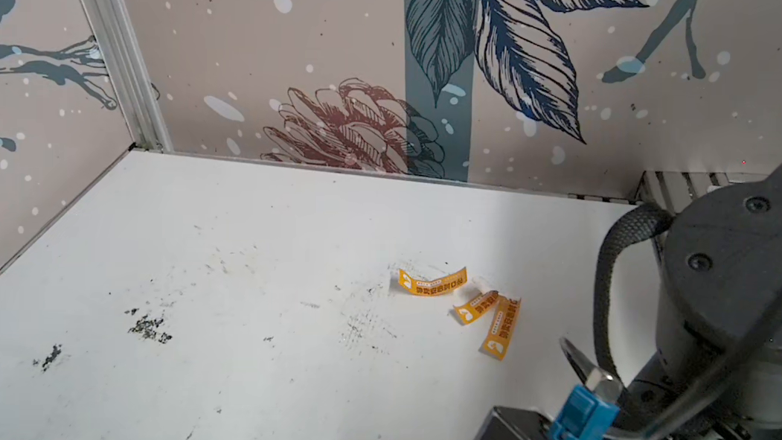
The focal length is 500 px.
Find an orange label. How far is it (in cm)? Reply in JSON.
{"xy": [449, 283], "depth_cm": 50.9}
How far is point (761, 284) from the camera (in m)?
0.153
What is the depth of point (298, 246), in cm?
58.0
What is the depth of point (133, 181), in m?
0.701
